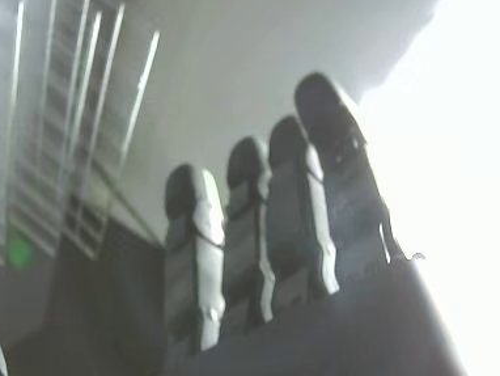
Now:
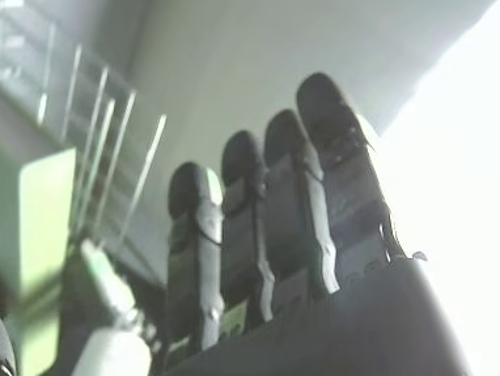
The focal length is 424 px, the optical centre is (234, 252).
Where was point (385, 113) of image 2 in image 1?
[392, 47]
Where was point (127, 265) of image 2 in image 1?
[120, 221]
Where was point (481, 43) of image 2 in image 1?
out of view
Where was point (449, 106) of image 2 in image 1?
[464, 33]
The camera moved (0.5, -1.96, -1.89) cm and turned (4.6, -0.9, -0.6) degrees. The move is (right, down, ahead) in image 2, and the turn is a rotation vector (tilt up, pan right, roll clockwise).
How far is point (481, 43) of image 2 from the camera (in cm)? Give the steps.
In image 1: out of view, so can't triangulate
Estimated depth ≈ 33.5 cm
